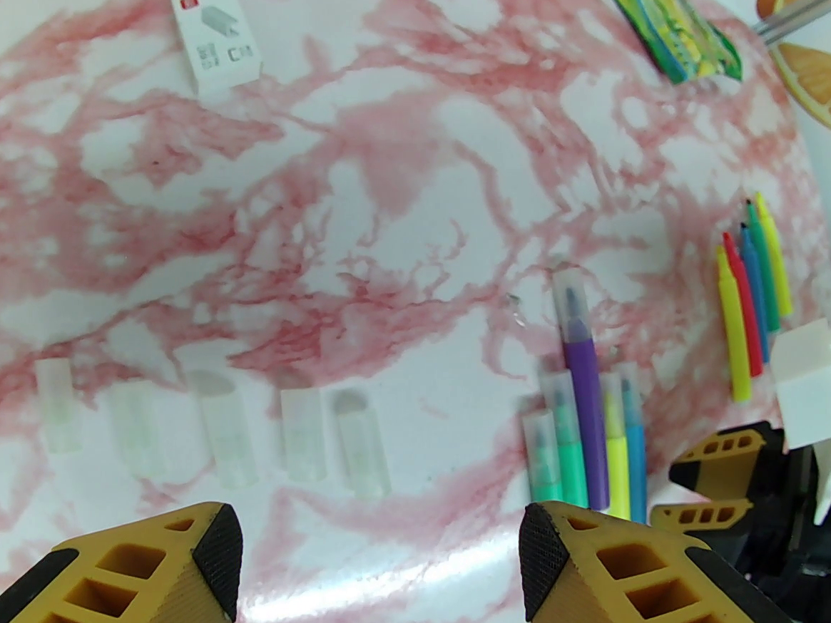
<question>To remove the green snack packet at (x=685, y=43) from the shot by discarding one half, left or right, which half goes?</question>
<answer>right</answer>
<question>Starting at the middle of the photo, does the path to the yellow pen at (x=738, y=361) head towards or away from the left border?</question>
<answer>away from</answer>
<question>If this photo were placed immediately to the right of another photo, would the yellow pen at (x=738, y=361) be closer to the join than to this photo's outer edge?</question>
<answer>no</answer>
